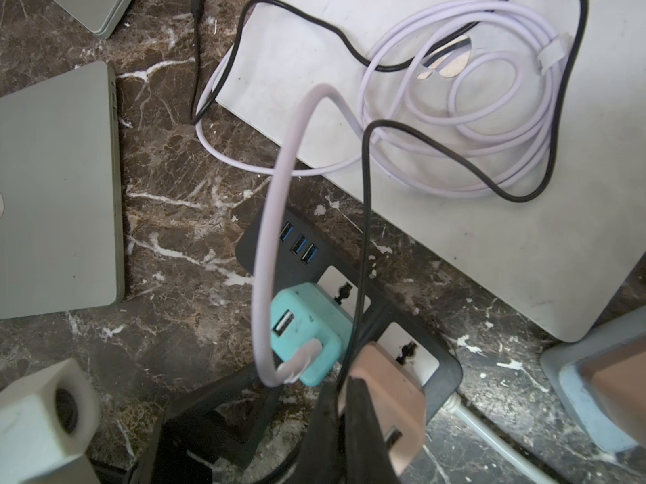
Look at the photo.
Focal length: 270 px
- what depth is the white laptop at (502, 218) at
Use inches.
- 6.2 in
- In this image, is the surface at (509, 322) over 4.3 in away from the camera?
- yes
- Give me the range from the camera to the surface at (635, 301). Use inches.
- 5.7 in
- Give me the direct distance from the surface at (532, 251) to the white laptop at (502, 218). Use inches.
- 1.0 in
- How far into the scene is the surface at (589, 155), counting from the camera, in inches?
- 5.7 in
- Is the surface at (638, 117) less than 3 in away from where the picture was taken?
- no
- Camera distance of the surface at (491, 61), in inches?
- 6.5 in
